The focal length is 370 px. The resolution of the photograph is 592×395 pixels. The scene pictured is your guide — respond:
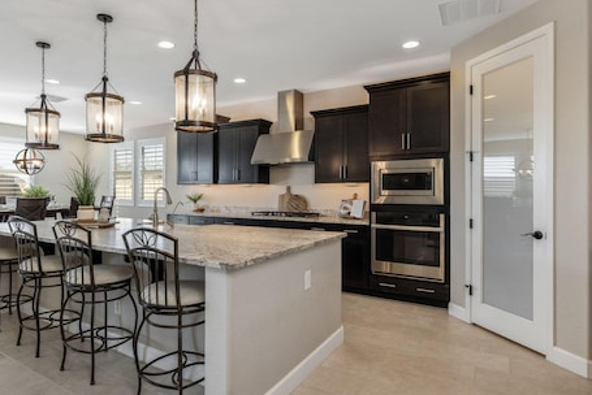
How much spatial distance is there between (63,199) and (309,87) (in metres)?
6.74

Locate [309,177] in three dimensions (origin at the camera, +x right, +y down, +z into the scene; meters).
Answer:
(0.17, -0.30, 5.65)

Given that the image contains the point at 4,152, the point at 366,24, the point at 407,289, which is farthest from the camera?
the point at 4,152

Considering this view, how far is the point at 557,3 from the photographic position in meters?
2.97

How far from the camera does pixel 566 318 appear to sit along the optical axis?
9.54ft

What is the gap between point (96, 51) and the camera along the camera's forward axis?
3.77 metres

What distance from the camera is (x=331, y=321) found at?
3.02 m

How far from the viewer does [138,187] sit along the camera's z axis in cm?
796

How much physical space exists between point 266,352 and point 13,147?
8.20m

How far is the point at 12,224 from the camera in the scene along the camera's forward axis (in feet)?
9.70

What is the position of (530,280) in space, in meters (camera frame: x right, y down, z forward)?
(1.86, 0.67, 3.19)

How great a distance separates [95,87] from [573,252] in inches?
211

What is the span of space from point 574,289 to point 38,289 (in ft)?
13.5

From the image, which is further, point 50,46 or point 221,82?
point 221,82

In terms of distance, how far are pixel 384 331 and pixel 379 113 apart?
8.19ft

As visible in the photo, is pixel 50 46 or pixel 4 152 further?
pixel 4 152

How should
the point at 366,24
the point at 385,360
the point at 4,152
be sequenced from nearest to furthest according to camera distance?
the point at 385,360 → the point at 366,24 → the point at 4,152

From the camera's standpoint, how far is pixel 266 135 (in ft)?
18.5

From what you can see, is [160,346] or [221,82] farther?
[221,82]

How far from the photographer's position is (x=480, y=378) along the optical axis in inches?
106

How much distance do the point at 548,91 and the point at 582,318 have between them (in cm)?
167

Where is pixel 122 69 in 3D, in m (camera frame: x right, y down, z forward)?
(-2.15, -1.58, 4.38)

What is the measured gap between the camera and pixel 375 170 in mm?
4585
